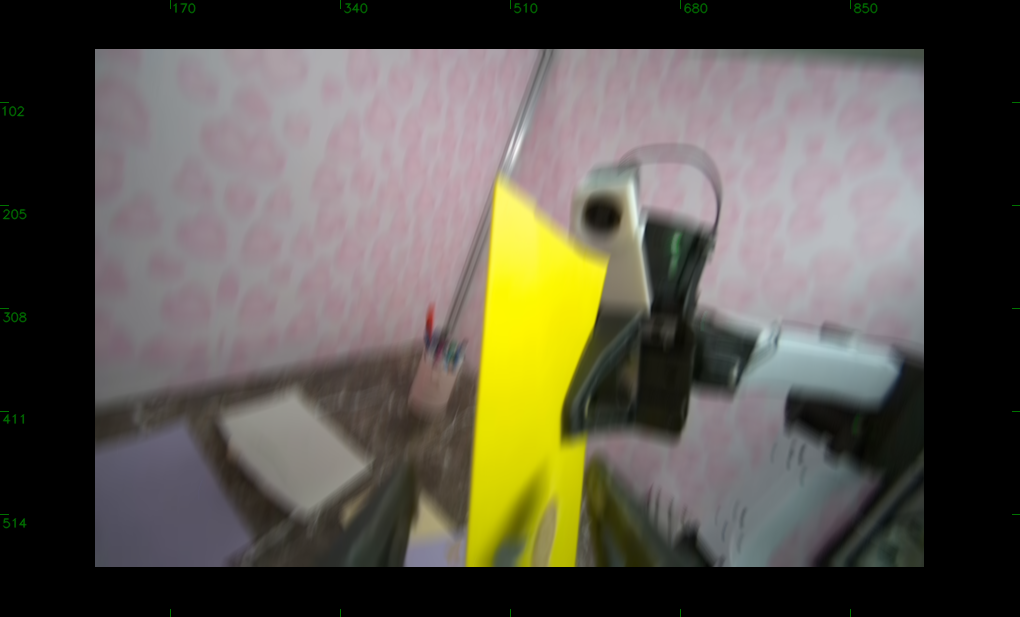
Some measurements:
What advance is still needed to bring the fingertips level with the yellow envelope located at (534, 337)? ~1.6 cm
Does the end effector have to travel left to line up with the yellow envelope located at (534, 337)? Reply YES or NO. NO
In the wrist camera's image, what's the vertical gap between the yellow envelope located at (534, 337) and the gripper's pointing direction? up: 3.8 cm
